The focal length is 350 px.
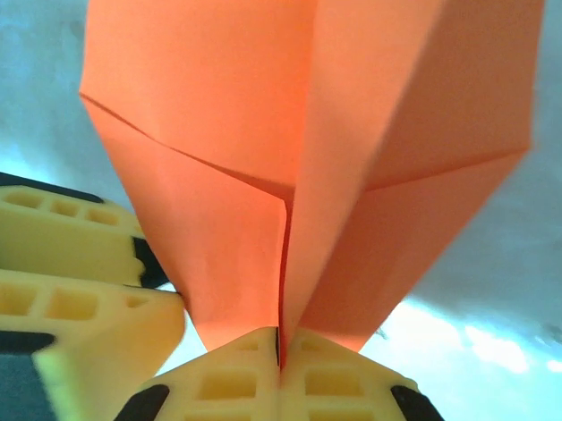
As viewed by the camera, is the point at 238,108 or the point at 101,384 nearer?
the point at 101,384

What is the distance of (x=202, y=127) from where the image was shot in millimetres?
105

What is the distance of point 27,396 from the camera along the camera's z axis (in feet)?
0.22

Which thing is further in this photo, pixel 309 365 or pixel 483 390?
pixel 483 390

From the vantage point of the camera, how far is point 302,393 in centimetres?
6.2

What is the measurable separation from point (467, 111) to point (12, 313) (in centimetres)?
11.9

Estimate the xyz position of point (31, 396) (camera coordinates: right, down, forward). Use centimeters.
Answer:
(-4.9, 3.6, 6.7)

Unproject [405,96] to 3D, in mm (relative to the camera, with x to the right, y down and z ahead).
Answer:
(30, -27, 84)

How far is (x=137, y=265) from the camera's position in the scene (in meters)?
0.12

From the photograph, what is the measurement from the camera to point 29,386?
6.6cm

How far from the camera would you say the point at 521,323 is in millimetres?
99

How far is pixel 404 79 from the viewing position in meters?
0.08

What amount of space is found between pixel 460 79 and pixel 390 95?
18 mm

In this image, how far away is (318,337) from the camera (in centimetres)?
8.3

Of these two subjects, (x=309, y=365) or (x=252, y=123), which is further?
(x=252, y=123)

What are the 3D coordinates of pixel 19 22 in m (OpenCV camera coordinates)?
(-0.128, -0.092, 0.171)

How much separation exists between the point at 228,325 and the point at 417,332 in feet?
0.20

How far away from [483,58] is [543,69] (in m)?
0.02

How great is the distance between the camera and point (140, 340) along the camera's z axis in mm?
86

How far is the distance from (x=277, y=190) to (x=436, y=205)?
0.04 meters

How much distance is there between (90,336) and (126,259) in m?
0.05
